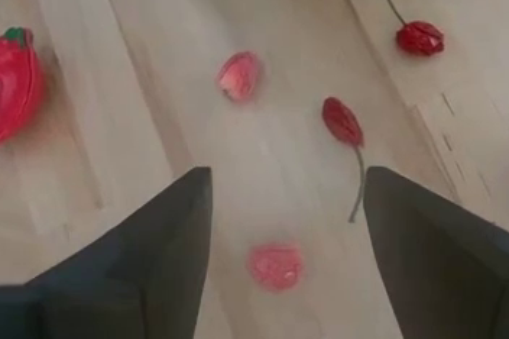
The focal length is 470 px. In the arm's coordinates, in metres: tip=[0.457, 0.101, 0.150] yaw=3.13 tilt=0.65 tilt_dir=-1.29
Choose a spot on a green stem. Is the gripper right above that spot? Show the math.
Green stem: at (352, 216)
Going straight down, the gripper lands at: (333, 206)
Offset right in the image ~ 0.010 m
Offset up in the image ~ -0.005 m
Image right, in the arm's axes = (cos(yaw), sin(yaw)) = (cos(3.13), sin(3.13)) = (-1.000, 0.012)
Image up, in the arm's axes = (-sin(yaw), cos(yaw)) = (-0.012, -1.000)
Move = offset right * image right + offset up * image up = 0.010 * (-1.000, 0.012) + (-0.005) * (-0.012, -1.000) = (-0.010, 0.005) m
New position = tip + move = (0.457, 0.101) + (-0.010, 0.005) = (0.447, 0.106) m
Length of the move = sqrt((-0.010)**2 + 0.005**2) = 0.011 m
Lined up (within 0.02 m)? 0.011 < 0.02, so yes
